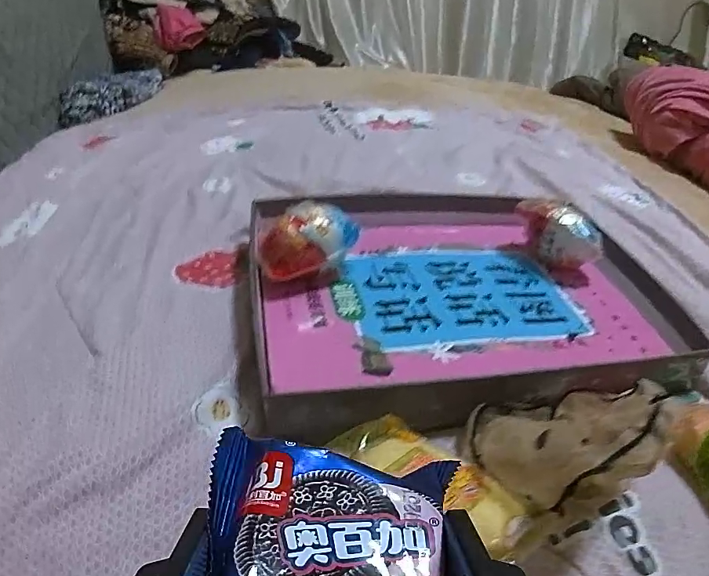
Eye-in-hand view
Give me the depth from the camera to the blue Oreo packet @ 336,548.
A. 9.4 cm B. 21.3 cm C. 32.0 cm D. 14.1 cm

A

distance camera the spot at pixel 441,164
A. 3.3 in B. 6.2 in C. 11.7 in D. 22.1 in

D

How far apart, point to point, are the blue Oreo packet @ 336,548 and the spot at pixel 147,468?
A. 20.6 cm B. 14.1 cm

B

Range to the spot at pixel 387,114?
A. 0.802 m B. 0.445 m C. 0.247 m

A

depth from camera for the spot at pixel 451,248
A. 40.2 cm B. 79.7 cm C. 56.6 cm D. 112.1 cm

A

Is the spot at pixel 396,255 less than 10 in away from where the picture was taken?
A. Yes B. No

B

